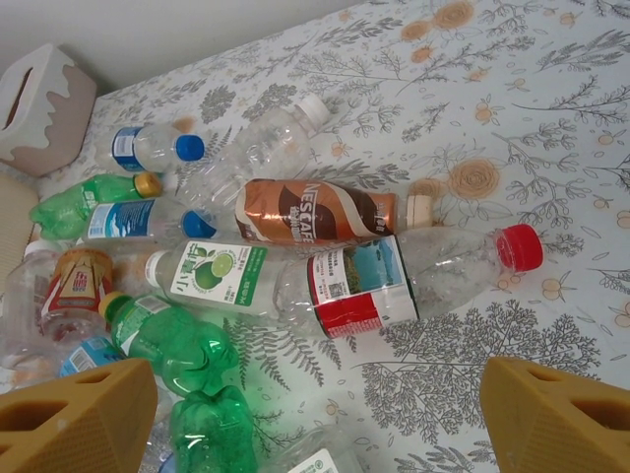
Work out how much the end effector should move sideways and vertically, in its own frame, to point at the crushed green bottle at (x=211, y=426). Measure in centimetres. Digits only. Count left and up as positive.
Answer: 7.7, -17.5
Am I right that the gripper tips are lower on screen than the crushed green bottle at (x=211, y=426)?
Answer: no
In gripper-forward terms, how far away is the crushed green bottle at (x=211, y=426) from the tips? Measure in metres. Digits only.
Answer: 0.120
